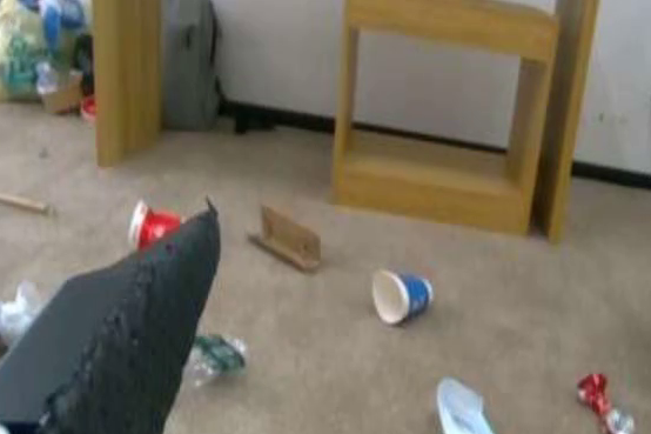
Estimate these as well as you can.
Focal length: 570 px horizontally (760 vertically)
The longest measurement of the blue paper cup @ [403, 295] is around 12.5 cm.
